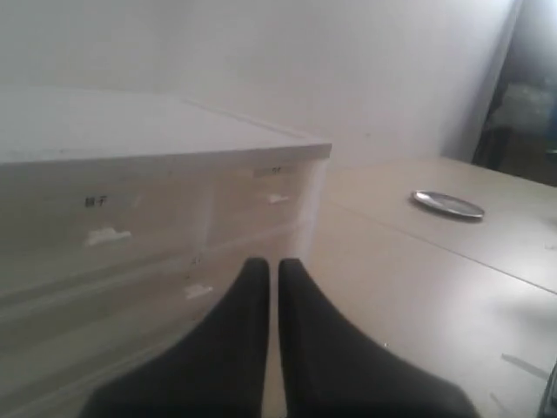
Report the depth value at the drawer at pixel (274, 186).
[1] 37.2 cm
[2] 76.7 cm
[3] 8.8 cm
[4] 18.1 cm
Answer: [1]
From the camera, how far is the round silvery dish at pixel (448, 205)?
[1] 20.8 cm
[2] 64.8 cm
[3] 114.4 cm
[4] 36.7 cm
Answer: [3]
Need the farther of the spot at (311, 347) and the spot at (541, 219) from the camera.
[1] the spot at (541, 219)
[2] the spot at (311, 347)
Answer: [1]
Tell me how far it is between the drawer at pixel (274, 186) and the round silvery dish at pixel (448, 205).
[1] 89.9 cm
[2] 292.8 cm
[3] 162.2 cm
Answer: [1]
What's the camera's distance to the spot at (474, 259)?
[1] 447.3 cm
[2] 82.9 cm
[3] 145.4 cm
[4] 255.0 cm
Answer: [2]
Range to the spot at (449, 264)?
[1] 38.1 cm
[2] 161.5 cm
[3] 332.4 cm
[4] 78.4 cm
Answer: [4]
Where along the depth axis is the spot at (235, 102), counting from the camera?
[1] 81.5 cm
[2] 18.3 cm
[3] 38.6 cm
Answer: [1]
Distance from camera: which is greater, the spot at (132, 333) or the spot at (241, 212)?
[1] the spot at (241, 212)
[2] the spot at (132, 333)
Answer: [1]
